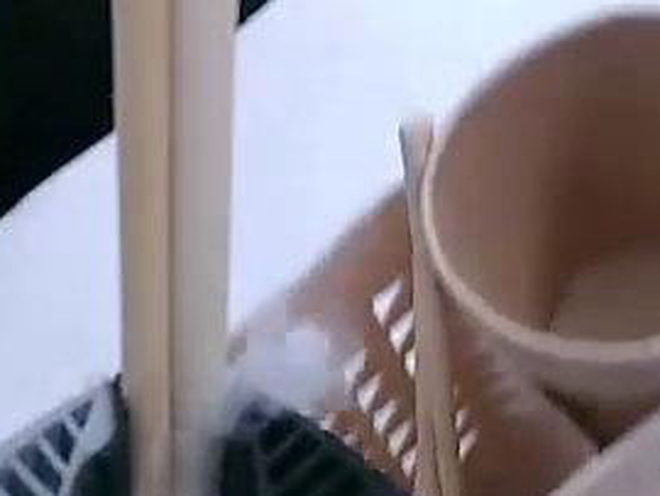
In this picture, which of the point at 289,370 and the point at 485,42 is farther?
the point at 485,42

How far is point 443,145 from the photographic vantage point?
23.6 centimetres

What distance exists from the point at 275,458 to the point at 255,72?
0.387 m

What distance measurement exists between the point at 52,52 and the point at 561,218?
54.9 cm

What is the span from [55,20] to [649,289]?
1.820ft

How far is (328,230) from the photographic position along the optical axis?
43.9cm

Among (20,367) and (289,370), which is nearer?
(289,370)

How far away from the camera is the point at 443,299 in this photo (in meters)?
0.236

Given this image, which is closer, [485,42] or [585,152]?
[585,152]

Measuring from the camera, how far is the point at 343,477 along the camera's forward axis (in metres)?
0.115

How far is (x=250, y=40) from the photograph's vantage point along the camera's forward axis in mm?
502

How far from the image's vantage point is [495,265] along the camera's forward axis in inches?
10.39

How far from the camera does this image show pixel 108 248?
46.9 centimetres

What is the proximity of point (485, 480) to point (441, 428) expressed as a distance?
0.019 meters

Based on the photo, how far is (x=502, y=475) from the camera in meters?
0.268

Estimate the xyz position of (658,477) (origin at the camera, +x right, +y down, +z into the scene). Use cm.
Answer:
(6.7, 4.7, 24.0)

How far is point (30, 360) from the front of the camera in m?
0.452

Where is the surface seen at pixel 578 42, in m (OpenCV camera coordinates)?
(0.052, -0.044, 0.242)

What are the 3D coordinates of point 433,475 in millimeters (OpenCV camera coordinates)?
(25, 55, 274)

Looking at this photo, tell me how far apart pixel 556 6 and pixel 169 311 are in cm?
37.1

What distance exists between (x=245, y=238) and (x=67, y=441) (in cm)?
33.4
